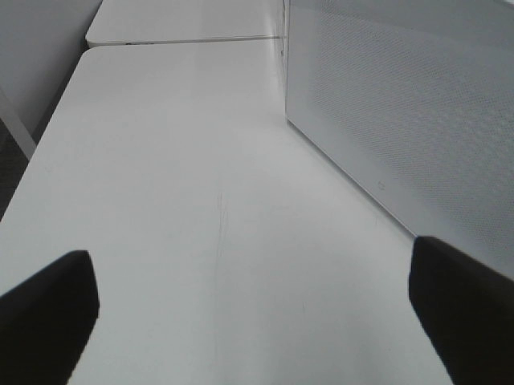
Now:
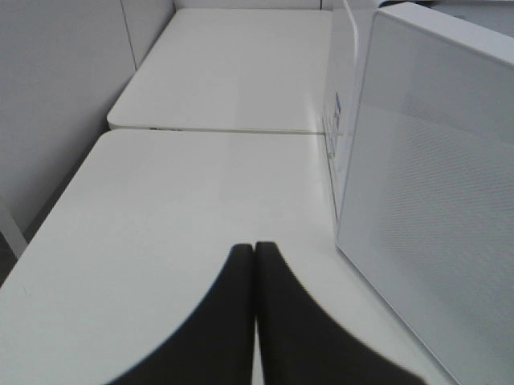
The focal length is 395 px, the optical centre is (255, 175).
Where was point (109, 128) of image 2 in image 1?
[89, 47]
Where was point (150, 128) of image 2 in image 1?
[125, 44]
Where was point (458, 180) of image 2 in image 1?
[352, 40]
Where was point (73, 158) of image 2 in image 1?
[61, 74]
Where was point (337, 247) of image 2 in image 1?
[287, 120]
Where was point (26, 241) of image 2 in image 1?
[35, 141]
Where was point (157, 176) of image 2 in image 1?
[138, 81]
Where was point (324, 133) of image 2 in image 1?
[278, 36]
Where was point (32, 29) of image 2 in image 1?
out of view
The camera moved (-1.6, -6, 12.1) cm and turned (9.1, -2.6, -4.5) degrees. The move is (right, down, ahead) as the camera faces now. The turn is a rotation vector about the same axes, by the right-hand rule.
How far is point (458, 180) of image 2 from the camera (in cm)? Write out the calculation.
In image 1: (352, 40)
Lens distortion: small
Without the rotation = (352, 40) rotated by (-9.1, 2.6, 4.5) degrees = (375, 114)
Parallax in x = 375 - 458 = -83 px
Pixels from centre = 375 - 255 = 120 px
Depth = (focal length · move right - pixels from centre · move ahead) / parallax = (395 · (-1.6) - 120 · 12.1) / (-83) = (-632 - 1452) / (-83) = -2084 / (-83) = 25.1 cm
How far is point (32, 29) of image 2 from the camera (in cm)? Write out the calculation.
In image 1: out of view, so can't triangulate
Estimated depth ≈ 49.8 cm
